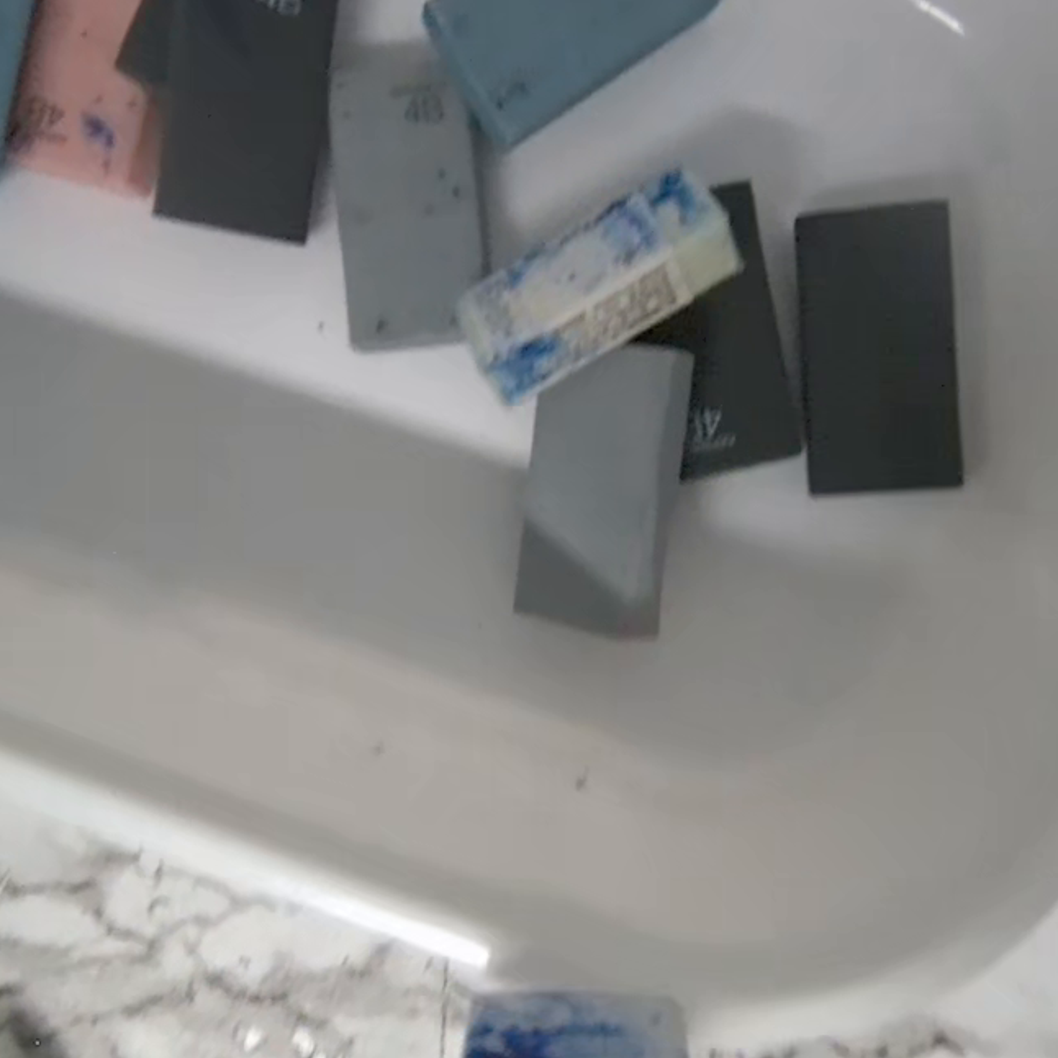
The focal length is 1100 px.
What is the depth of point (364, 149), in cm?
18.8
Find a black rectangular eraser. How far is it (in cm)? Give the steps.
Pixel: (873, 259)
Opposite edges: (801, 352), (955, 344)
Span in pixels = √((955 − 801)² + (352 − 344)²) = 154 px
True span ≈ 2.5 cm
Depth = focal length × true span / span in pixels = 1100 × 2.5 / 154 = 17.9 cm
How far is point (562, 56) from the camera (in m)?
0.18
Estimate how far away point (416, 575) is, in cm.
19.9
